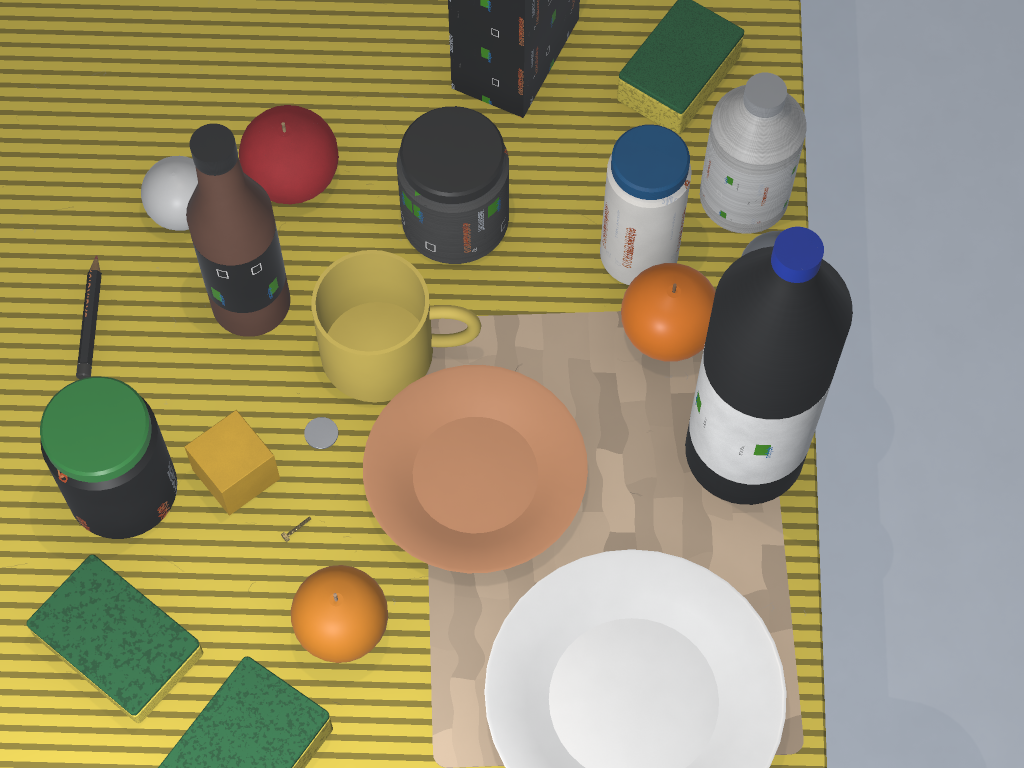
Q1. Quick one: depth of the ball located at [169, 191]? Roughly is fine.
A1. about 1.6 meters

Q2. the depth at point [478, 329]? Roughly is fine.
A2. about 1.5 meters

Q3. Can you tell how far point [487, 214] is from the camera? Roughly is fine.
A3. about 1.5 meters

Q4. How far into the scene is the pencil located at [89, 321], counting from the camera? Roughly is fine.
A4. about 1.6 meters

Q5. Depth estimate for the jar located at [644, 201], please. Roughly is fine.
A5. about 1.5 meters

Q6. Estimate the distance that separates the pencil located at [89, 321] and point [642, 304]. Roughly is fine.
A6. about 0.4 meters

